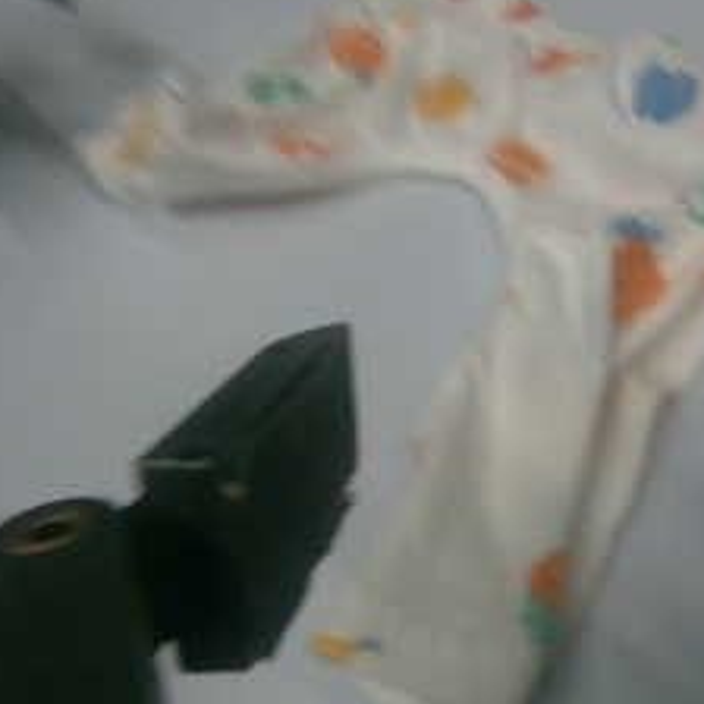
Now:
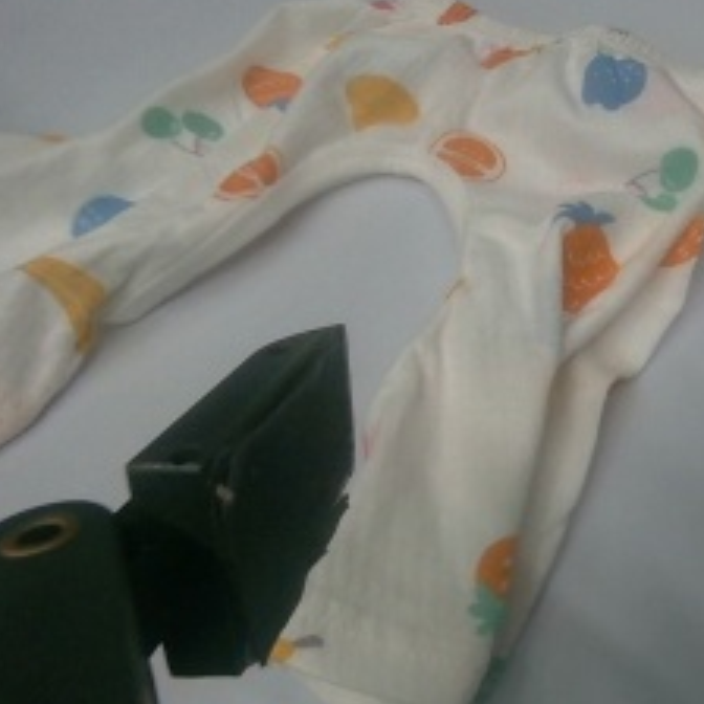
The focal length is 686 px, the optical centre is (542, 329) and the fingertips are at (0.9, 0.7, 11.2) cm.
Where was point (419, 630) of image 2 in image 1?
[473, 638]
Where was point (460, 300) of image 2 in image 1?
[510, 310]
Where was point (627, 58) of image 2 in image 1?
[677, 70]
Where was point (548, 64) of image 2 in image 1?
[601, 74]
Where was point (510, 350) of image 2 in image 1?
[560, 363]
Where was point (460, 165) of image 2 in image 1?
[511, 171]
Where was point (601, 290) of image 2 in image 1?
[650, 306]
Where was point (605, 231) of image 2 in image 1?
[654, 247]
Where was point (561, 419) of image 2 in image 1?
[610, 434]
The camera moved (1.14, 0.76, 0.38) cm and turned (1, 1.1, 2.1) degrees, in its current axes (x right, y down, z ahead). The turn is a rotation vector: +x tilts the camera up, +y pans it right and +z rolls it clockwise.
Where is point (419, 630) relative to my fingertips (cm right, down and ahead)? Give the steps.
Match in image 1: (473, 638)
Lens distortion: small
Corrected for the turn = (473, 638) rotated by (-1, -1.1, -2.1) degrees = (471, 656)
Shift in x = 471 − 419 = 52 px
Pixels from centre = 471 − 542 = -71 px
Depth = (focal length × move right − pixels from centre × move ahead) ÷ shift = (686 × 1.14 − (-71) × 0.38) ÷ 52 = (782.04 − (-26.98)) ÷ 52 = 809.02 ÷ 52 = 15.6 cm
Right of the camera = (x − centre x) × depth ÷ focal length = (419 − 542) × 15.6 ÷ 686 = -2.8 cm
Down from the camera = (y − centre y) × depth ÷ focal length = (630 − 329) × 15.6 ÷ 686 = 6.8 cm
From the fingertips = (right, down, depth) − fingertips = (-2.8, 6.8, 15.6) − (0.9, 0.7, 11.2) = (-3.7, 6.1, 4.4) cm
Is that point where the fingertips would close? no
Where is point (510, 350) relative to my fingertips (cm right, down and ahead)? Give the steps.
Match in image 1: (560, 363)
Lens distortion: small
Corrected for the turn = (560, 363) rotated by (-1, -1.1, -2.1) degrees = (548, 375)
Shift in x = 548 − 510 = 38 px
Pixels from centre = 548 − 542 = 6 px
Depth = (focal length × move right − pixels from centre × move ahead) ÷ shift = (686 × 1.14 − 6 × 0.38) ÷ 38 = (782.04 − 2.28) ÷ 38 = 779.76 ÷ 38 = 20.5 cm
Right of the camera = (x − centre x) × depth ÷ focal length = (510 − 542) × 20.5 ÷ 686 = -1.0 cm
Down from the camera = (y − centre y) × depth ÷ focal length = (350 − 329) × 20.5 ÷ 686 = 0.6 cm
From the fingertips = (right, down, depth) − fingertips = (-1.0, 0.6, 20.5) − (0.9, 0.7, 11.2) = (-1.9, -0.1, 9.3) cm
Is that point where the fingertips would close? no
